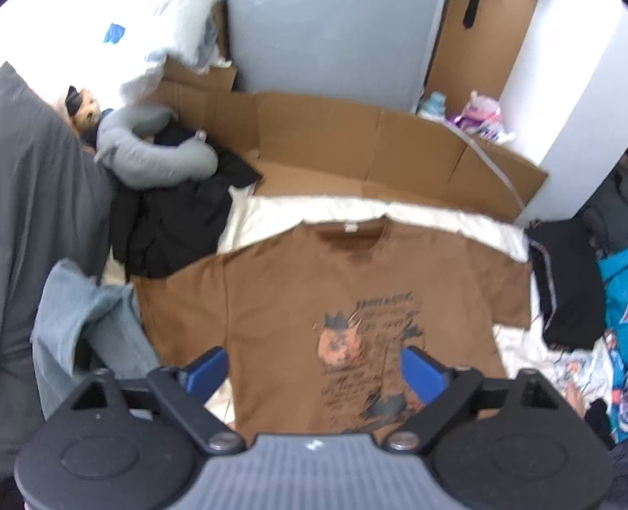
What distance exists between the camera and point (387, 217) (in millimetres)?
653

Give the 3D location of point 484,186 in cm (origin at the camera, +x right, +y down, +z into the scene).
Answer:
(40.8, -17.1, 64.0)

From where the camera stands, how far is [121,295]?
40.4 centimetres

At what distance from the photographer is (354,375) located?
46.9cm

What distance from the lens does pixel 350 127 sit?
2.113 feet

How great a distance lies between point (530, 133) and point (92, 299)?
933 mm

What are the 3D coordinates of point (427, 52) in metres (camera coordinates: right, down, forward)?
(0.230, -0.422, 0.496)

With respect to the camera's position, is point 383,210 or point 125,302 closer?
point 125,302

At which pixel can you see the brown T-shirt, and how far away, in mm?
[317,285], 561 mm

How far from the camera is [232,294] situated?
52.8cm

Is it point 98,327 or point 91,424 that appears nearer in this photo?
point 91,424

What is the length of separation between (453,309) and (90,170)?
75.6 centimetres

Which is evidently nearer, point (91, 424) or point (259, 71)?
point (91, 424)

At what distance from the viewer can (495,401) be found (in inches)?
3.05

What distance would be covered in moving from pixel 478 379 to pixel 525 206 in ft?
2.50

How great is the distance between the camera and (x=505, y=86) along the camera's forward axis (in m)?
0.66

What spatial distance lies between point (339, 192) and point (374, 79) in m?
0.29

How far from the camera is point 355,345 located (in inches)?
19.64
